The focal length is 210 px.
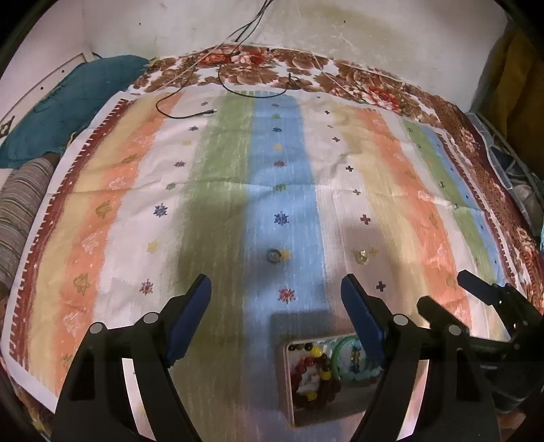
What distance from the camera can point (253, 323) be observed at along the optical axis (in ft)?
0.757

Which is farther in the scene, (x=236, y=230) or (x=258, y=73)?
(x=258, y=73)

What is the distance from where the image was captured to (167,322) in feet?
0.231

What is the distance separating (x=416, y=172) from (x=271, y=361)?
531 millimetres

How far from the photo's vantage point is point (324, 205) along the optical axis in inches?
13.29

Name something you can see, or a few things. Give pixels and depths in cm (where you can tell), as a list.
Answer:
- striped cloth (217, 190): 32.8 cm
- small ring (273, 254)
- open box (288, 380): 19.1 cm

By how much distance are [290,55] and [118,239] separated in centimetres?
85.7

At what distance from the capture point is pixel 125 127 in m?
0.403

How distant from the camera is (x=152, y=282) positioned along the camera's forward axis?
0.235 metres

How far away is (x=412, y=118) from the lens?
2.046 ft

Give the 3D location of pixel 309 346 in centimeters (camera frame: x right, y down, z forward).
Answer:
(3.8, 13.6, 20.2)

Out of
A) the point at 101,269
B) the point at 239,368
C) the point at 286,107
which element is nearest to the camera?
the point at 239,368

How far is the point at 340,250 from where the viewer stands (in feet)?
0.982

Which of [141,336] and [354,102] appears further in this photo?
[354,102]

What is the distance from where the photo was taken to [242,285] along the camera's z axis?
0.839ft

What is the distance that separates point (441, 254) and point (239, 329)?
394 mm

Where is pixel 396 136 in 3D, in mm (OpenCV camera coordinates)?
(370, -271, 522)

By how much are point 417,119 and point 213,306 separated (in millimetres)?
928
